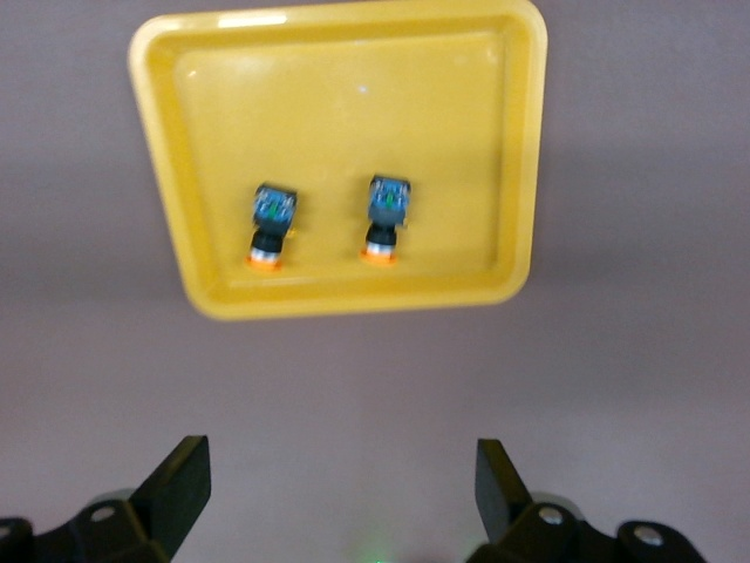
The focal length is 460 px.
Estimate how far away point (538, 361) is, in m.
0.514
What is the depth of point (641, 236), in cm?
45.7
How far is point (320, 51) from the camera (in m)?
0.387
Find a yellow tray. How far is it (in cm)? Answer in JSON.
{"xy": [350, 106], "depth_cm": 40.6}
